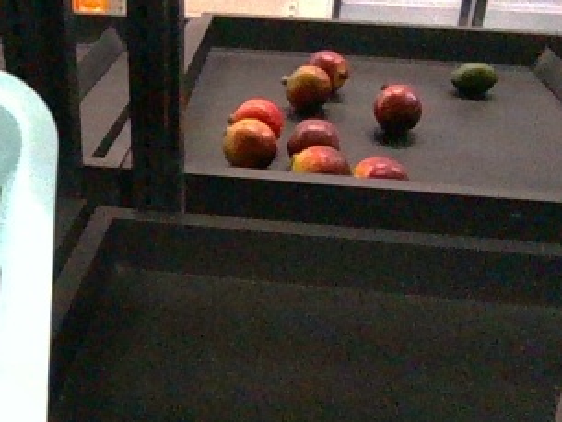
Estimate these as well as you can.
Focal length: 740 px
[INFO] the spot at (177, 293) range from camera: 849mm.
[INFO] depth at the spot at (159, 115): 797mm.
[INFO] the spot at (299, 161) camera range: 1045mm.
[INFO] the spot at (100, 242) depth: 824mm.
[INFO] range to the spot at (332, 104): 1368mm.
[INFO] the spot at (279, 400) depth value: 719mm.
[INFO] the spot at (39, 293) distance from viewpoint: 262mm.
